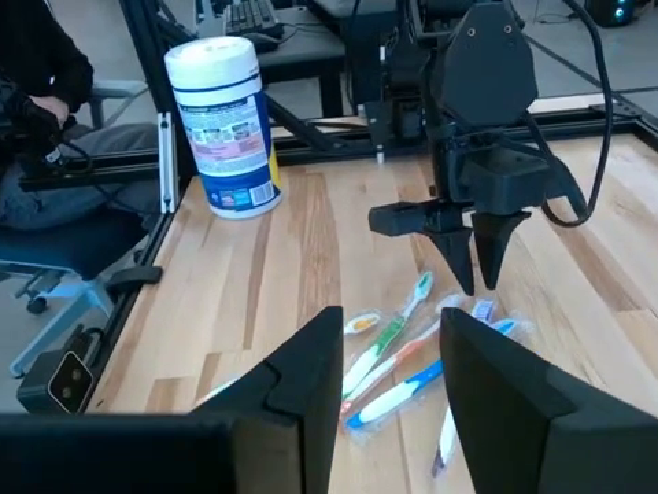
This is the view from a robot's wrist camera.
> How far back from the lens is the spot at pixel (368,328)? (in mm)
442 mm.
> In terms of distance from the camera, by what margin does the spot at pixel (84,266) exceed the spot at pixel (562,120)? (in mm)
495 mm.
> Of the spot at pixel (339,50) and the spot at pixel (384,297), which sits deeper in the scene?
The spot at pixel (339,50).
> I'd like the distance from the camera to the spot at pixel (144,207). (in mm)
1273 mm.
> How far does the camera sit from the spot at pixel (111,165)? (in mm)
786 mm.
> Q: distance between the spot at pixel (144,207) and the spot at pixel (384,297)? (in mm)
998 mm.
